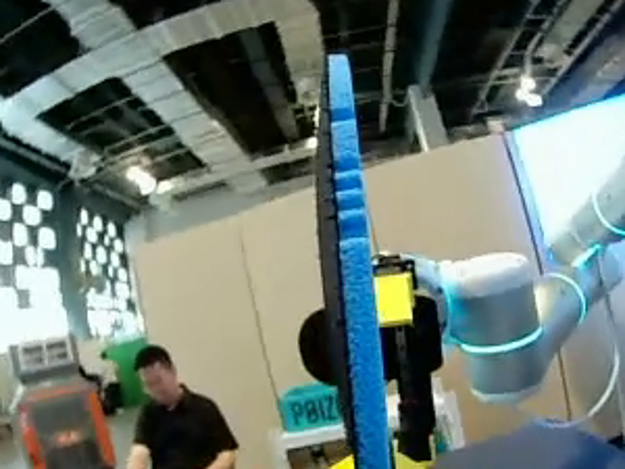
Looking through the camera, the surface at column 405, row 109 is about 677 centimeters away.
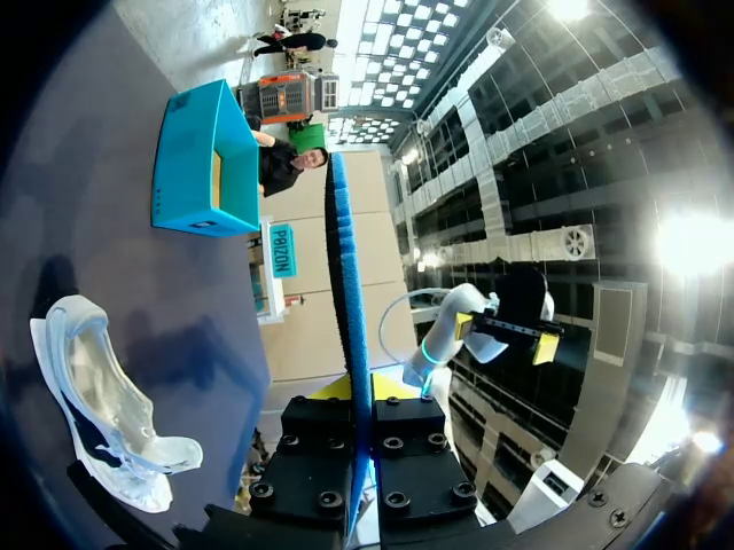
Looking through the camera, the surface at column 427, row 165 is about 596 centimeters away.
